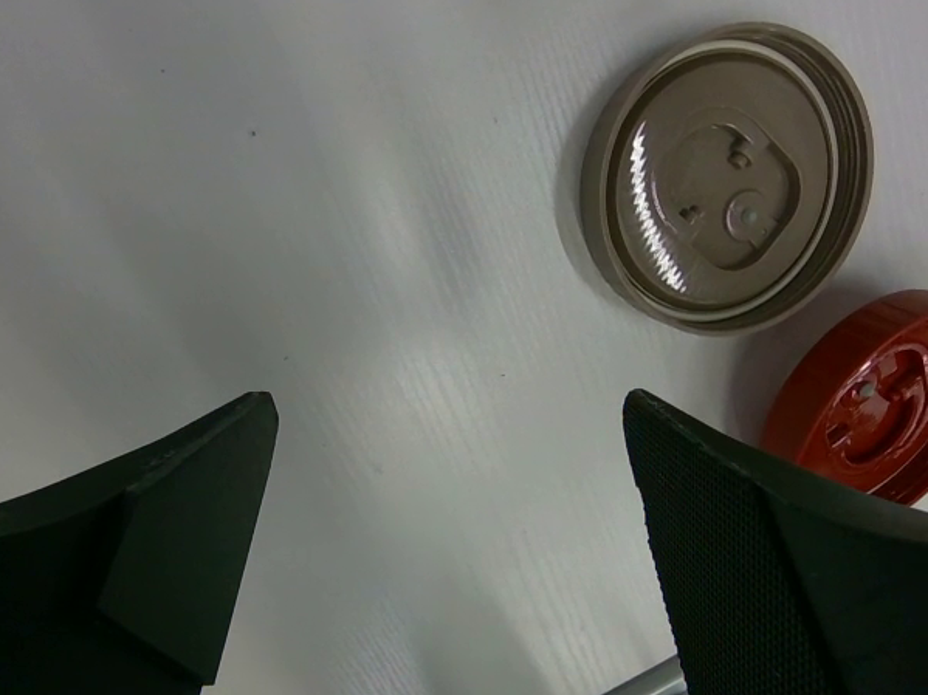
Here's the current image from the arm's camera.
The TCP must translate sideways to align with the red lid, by 17.3 cm to the right.
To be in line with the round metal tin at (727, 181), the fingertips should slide 11.2 cm to the right.
